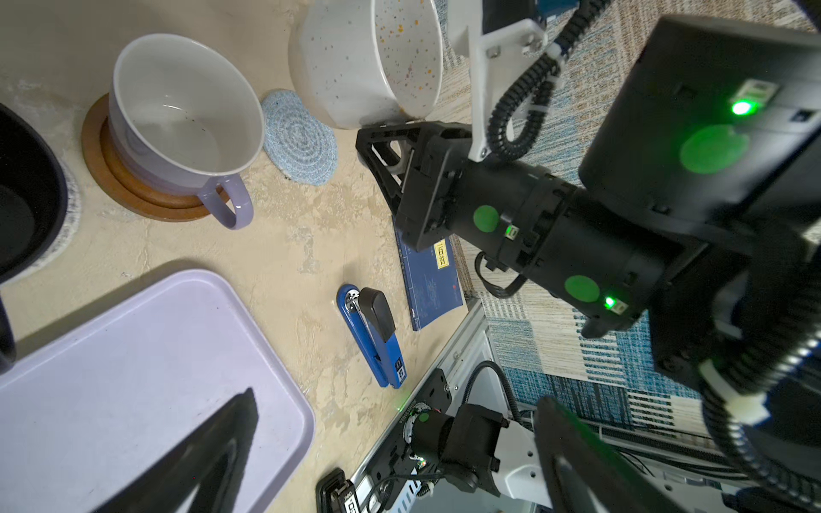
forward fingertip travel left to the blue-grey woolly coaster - 30.2 centimeters
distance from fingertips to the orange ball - Not found
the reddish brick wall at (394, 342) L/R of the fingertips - Not in view
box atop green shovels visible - No
